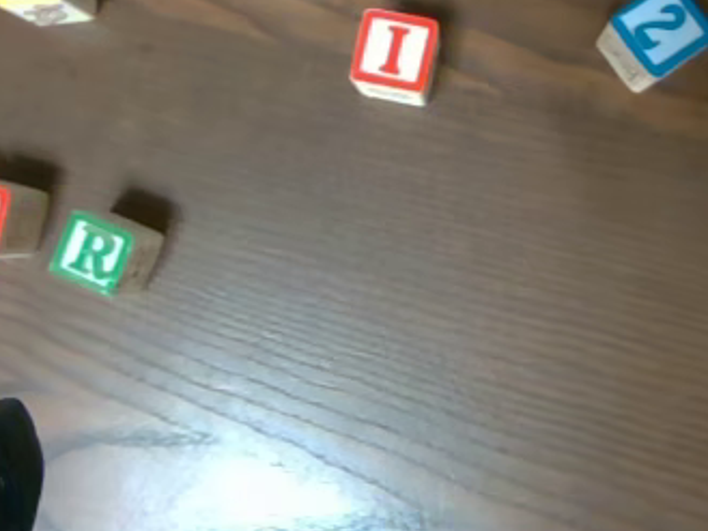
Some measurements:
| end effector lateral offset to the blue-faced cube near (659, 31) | right: 10.7 centimetres |
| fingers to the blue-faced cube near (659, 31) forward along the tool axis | 19.7 centimetres |
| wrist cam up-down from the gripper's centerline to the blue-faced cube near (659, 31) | up: 1.6 centimetres |
